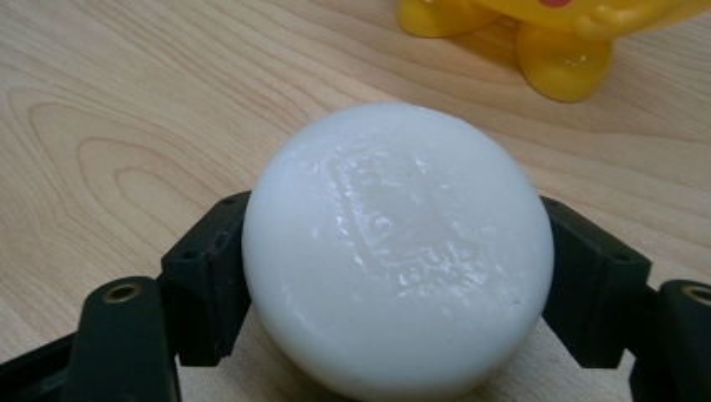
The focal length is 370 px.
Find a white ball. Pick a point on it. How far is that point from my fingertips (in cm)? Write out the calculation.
Where the fingertips would meet: pixel (383, 222), depth ≈ 11.2 cm
White ball: pixel (398, 240), depth ≈ 6.0 cm
Forward = object depth − fingertip depth = 6.0 − 11.2 = -5.2 cm
Right of the fingertips ≈ -0.2 cm
Down from the fingertips ≈ 0.0 cm
Straight-line distance = √(forward² + right² + down²) = √((-5.2)² + (-0.2)² + 0.0²) = 5.2 cm
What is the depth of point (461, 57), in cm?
14.9
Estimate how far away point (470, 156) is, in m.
0.067
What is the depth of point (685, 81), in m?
0.143
